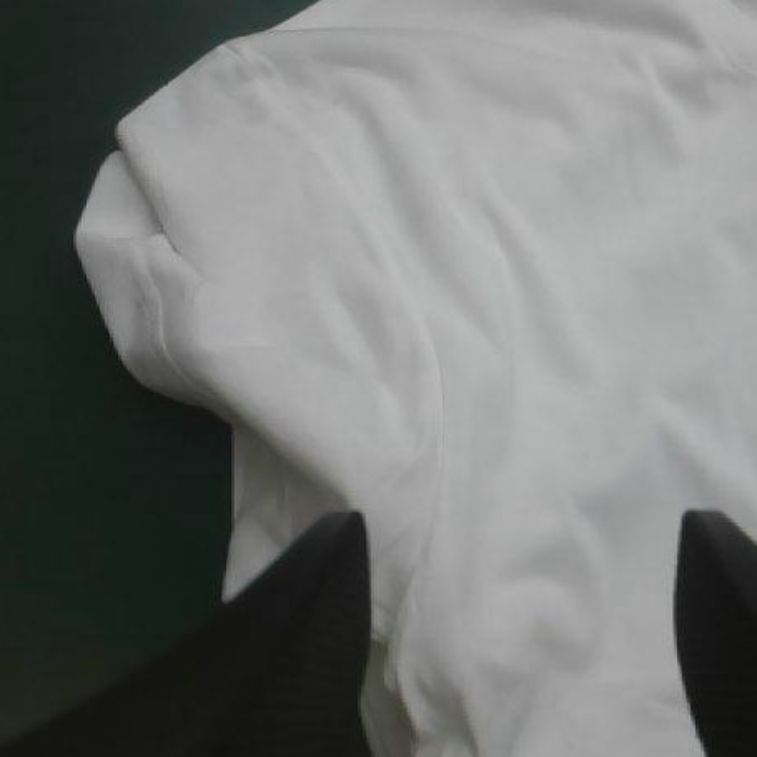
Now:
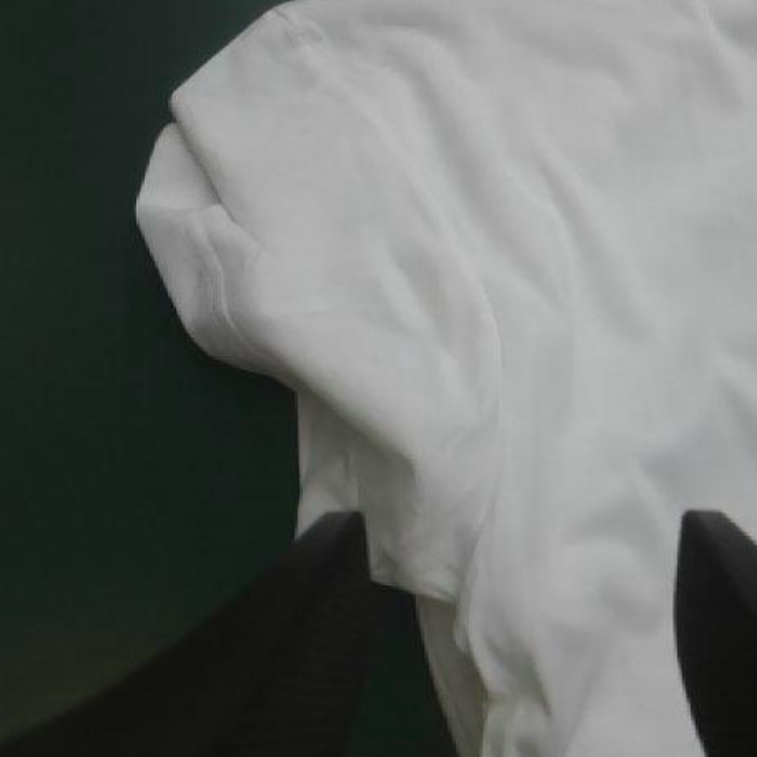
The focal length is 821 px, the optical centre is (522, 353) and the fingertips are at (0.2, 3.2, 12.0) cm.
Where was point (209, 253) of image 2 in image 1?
[149, 283]
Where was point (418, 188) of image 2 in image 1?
[365, 226]
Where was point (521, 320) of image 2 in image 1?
[463, 359]
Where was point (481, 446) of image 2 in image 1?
[418, 484]
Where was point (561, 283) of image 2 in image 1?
[503, 324]
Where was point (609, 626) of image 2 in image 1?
[541, 666]
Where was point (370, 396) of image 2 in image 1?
[307, 433]
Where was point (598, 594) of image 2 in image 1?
[530, 634]
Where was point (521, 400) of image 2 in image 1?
[460, 438]
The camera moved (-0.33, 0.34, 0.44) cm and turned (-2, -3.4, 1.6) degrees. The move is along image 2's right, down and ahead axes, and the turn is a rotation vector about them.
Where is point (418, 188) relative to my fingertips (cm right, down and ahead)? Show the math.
Same point in image 1: (365, 226)
Lens distortion: small, but the point shifts too little to triangulate reliably
Depth ≈ 27.7 cm
Right of the camera = (x − centre x) × depth ÷ focal length = (418 − 522) × 27.7 ÷ 821 = -3.5 cm
Down from the camera = (y − centre y) × depth ÷ focal length = (188 − 353) × 27.7 ÷ 821 = -5.6 cm
Offset = (right, down, depth) − fingertips = (-3.5, -5.6, 27.7) − (0.2, 3.2, 12.0) = (-3.7, -8.8, 15.7) cm
Is that point where the fingertips would close? no
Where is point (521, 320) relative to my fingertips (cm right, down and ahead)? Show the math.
Same point in image 1: (463, 359)
Lens distortion: small
Without the rotation = (463, 359) rotated by (2, 3.4, -1.6) degrees = (512, 331)
Shift in y = 331 − 320 = 11 px
Pixels from centre = 331 − 353 = -22 px
Depth = (focal length × move down − pixels from centre × move ahead) ÷ shift = (821 × 0.34 − (-22) × 0.44) ÷ 11 = (279.14 − (-9.68)) ÷ 11 = 288.82 ÷ 11 = 26.3 cm
Right of the camera = (x − centre x) × depth ÷ focal length = (521 − 522) × 26.3 ÷ 821 = 0.0 cm
Down from the camera = (y − centre y) × depth ÷ focal length = (320 − 353) × 26.3 ÷ 821 = -1.1 cm
Offset = (right, down, depth) − fingertips = (0.0, -1.1, 26.3) − (0.2, 3.2, 12.0) = (-0.2, -4.3, 14.3) cm
Is that point where the fingertips would close? no
